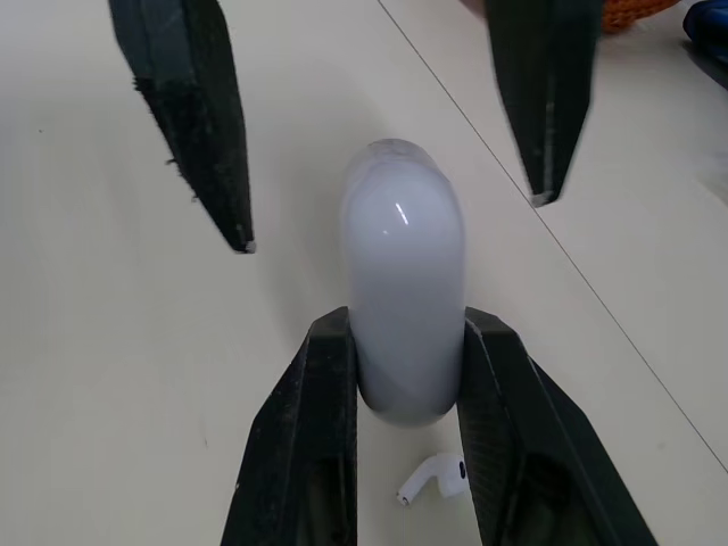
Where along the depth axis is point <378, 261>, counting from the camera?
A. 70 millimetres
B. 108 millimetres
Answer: A
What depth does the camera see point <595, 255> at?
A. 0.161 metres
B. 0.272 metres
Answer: B
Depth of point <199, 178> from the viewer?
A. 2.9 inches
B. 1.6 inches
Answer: A
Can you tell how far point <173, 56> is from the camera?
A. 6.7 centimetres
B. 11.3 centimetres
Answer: A
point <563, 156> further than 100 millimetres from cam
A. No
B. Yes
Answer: A
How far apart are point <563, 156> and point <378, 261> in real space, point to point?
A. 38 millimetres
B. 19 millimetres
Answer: A
